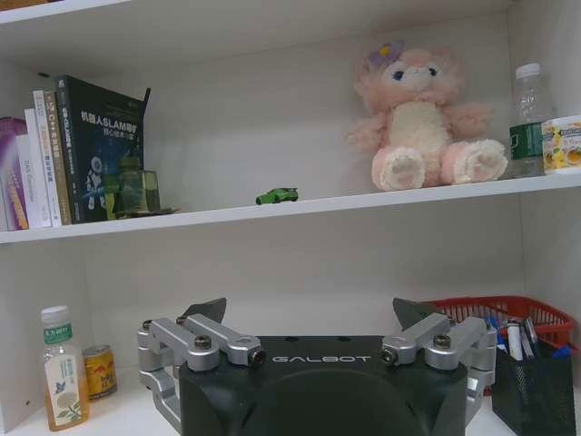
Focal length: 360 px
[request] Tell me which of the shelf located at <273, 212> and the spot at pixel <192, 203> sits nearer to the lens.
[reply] The shelf located at <273, 212>.
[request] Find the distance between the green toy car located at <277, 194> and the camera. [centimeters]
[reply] Approx. 56.1 centimeters.
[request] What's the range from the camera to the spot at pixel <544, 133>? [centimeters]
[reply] Approx. 52.1 centimeters.
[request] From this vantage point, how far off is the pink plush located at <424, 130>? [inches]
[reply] Approx. 22.8 inches.
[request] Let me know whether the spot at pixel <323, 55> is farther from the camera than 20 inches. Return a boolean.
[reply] True
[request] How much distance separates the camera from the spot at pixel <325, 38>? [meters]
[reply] Approx. 0.713 meters.
